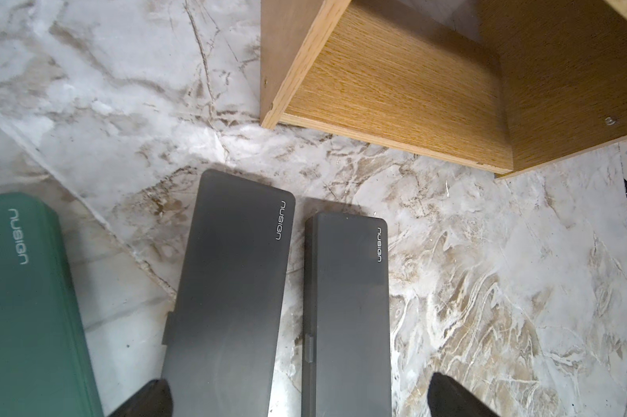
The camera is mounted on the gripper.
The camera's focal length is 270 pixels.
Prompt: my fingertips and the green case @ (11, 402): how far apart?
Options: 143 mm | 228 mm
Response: 143 mm

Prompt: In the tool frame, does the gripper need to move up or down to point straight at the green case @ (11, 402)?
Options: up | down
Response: down

